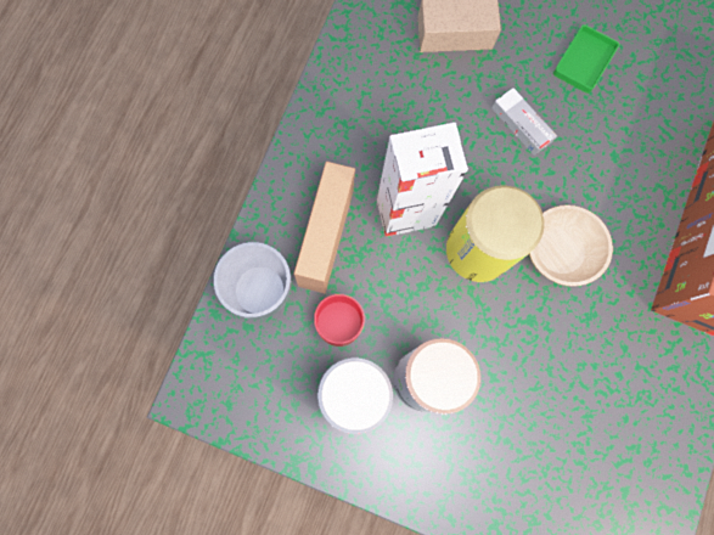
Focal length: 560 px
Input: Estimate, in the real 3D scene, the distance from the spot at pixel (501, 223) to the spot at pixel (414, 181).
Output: roughly 10 centimetres
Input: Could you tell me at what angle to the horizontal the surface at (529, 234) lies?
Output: roughly 0°
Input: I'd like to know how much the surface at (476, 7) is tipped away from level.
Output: roughly 0°
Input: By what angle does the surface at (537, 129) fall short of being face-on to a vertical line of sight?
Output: roughly 0°
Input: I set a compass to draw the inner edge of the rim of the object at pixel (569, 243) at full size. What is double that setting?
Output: roughly 8 centimetres
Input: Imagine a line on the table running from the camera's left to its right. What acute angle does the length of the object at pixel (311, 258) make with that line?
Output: roughly 76°
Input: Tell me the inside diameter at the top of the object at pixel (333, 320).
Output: roughly 5 centimetres
